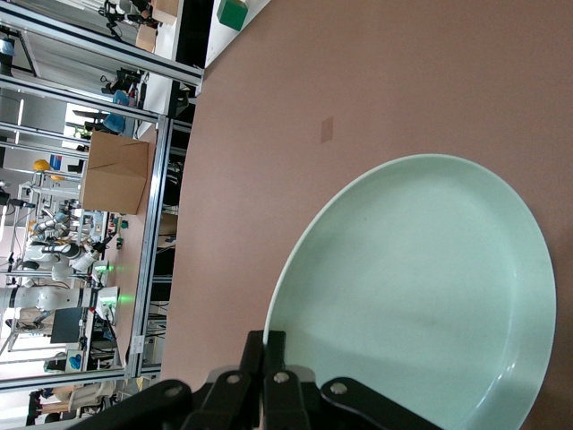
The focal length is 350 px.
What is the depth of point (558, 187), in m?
0.208
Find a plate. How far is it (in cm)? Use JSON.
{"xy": [414, 291], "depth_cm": 16.9}
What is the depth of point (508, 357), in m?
0.183
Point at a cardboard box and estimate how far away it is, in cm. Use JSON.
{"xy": [114, 181], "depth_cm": 161.8}
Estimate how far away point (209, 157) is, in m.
0.820
